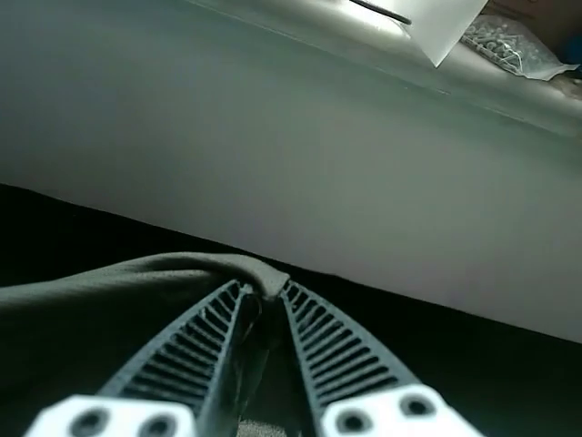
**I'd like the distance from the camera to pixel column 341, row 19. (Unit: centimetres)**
Depth: 28.2 centimetres.

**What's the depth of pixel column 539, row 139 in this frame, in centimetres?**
Pixel column 539, row 139 sits about 35.0 centimetres away.

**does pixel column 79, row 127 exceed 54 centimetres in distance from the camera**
no

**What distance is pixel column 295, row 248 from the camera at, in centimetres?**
Somewhere near 47.1 centimetres.

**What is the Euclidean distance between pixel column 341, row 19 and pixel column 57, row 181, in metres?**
Estimated: 0.332 metres.

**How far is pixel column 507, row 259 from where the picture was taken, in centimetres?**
Roughly 45.0 centimetres.

